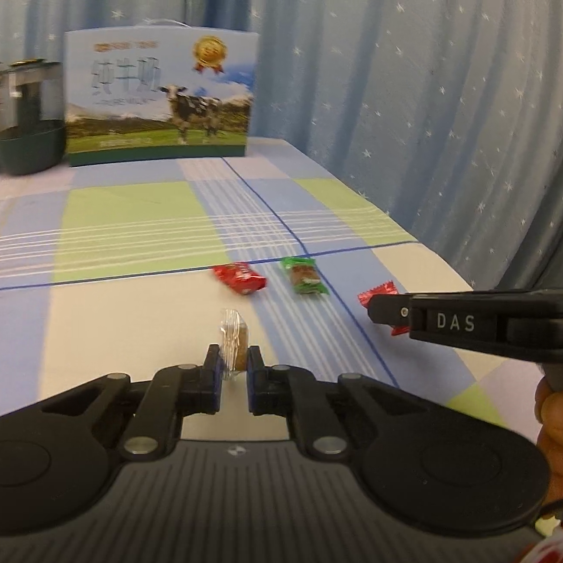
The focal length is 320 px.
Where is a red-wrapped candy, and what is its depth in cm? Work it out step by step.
Pixel: (238, 276)
Edge pixels: (230, 288), (248, 264)
Size in the image = sqrt((248 - 230)^2 + (288 - 264)^2) = 30 px
True size: about 2.3 cm
Distance from the camera = focal length * true size / size in the image = 320 * 2.3 / 30 = 24.5 cm
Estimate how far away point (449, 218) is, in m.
0.823
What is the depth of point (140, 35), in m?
0.332
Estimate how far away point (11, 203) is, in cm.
31.2
